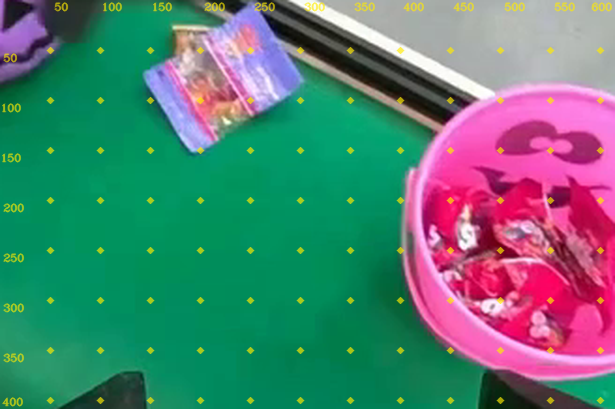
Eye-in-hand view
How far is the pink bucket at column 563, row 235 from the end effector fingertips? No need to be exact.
32 cm
